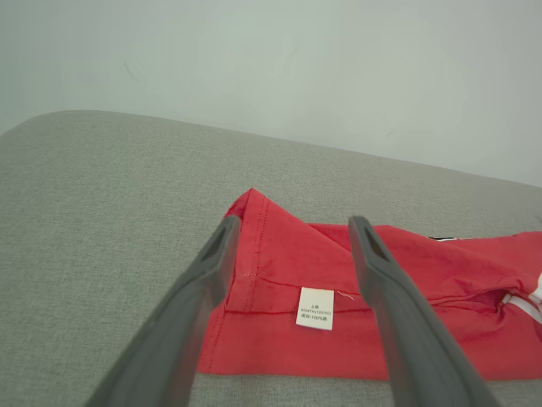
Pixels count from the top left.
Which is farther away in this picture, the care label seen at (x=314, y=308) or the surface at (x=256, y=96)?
The surface at (x=256, y=96)

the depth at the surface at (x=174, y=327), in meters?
~0.07m

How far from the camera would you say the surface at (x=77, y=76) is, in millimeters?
~541mm

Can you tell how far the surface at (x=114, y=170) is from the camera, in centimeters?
~30cm

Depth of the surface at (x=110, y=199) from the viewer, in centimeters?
~27cm

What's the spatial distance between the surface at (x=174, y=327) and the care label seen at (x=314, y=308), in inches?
~6in

